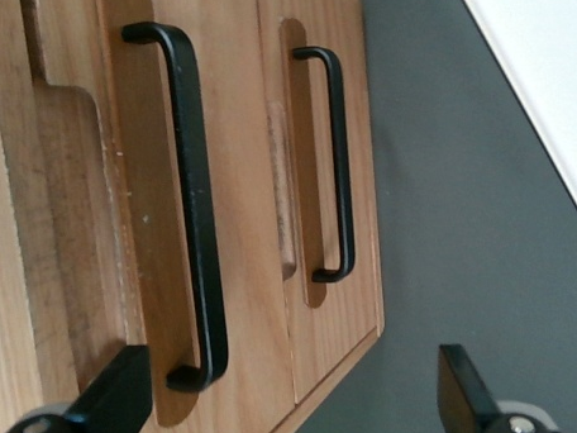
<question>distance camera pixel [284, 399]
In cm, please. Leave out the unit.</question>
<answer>33.5</answer>
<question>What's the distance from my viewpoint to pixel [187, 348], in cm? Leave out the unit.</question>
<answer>24.6</answer>
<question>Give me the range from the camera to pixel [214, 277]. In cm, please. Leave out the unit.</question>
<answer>22.1</answer>
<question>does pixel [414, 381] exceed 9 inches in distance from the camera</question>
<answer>yes</answer>
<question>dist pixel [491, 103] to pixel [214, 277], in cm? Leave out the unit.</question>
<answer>29.2</answer>
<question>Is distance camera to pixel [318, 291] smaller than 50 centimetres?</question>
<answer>yes</answer>
